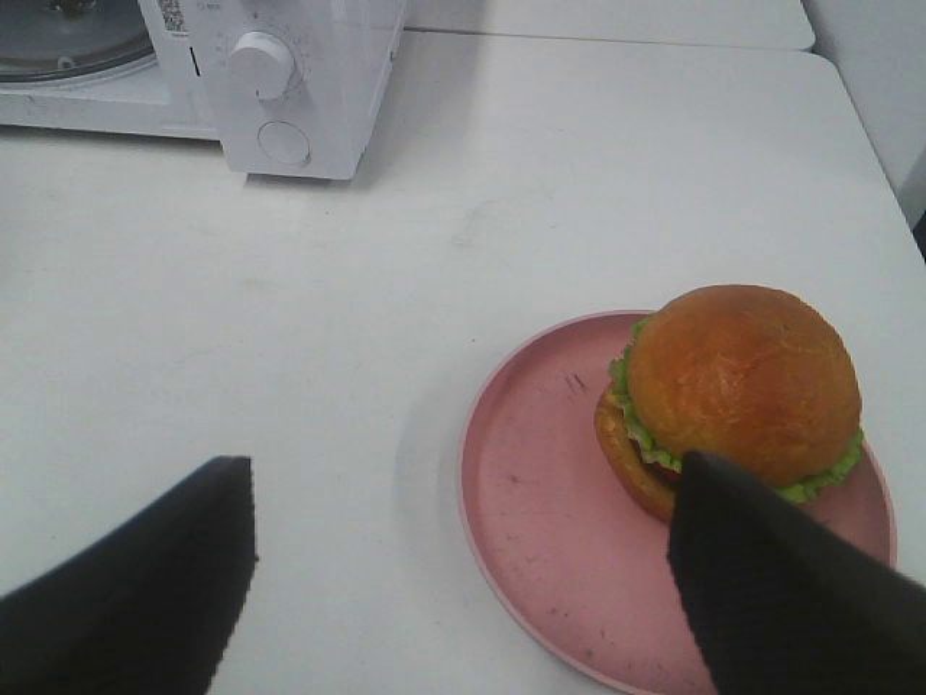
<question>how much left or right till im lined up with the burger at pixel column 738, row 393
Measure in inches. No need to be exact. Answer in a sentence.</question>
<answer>To line the gripper up with the burger at pixel column 738, row 393, it needs to move 5 in right.</answer>
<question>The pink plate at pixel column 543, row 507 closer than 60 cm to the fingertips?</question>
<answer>Yes.</answer>
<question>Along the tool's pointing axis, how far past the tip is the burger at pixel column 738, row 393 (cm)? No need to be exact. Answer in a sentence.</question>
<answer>Along the tool axis, the burger at pixel column 738, row 393 sits beyond the tool tip by 17 cm.</answer>
